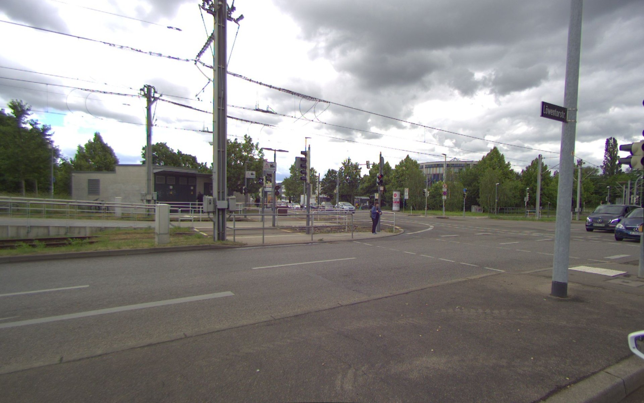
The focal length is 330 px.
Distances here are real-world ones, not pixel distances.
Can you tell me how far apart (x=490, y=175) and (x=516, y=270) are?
178 ft

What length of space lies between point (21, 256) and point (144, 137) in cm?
1594

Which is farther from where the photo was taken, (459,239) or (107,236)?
(459,239)

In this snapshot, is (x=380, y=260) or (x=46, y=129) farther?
(x=46, y=129)

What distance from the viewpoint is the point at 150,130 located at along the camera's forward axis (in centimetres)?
2226

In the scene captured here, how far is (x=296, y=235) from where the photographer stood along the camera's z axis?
13260mm

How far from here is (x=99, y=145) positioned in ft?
134

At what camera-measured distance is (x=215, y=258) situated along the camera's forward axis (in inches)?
320

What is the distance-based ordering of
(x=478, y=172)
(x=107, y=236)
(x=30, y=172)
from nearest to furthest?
(x=107, y=236)
(x=30, y=172)
(x=478, y=172)

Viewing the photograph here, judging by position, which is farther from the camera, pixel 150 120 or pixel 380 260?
pixel 150 120

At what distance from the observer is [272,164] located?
1813 centimetres

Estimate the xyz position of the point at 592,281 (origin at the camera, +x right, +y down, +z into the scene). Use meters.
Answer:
(5.13, 1.42, 6.32)

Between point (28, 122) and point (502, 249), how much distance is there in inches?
1264

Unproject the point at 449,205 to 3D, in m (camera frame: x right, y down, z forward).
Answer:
(21.04, 0.16, 55.67)

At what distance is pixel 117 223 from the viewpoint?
14586 mm

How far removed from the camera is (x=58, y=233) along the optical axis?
13223mm

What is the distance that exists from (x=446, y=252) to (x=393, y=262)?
8.56 feet

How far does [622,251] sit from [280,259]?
11097 mm

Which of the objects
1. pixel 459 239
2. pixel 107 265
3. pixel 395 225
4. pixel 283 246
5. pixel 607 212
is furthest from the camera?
pixel 607 212

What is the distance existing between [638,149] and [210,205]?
1133cm

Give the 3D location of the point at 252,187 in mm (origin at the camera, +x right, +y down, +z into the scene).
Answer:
(-7062, -1579, 32295)

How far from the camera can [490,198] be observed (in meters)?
54.6

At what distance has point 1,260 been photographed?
7.35 meters
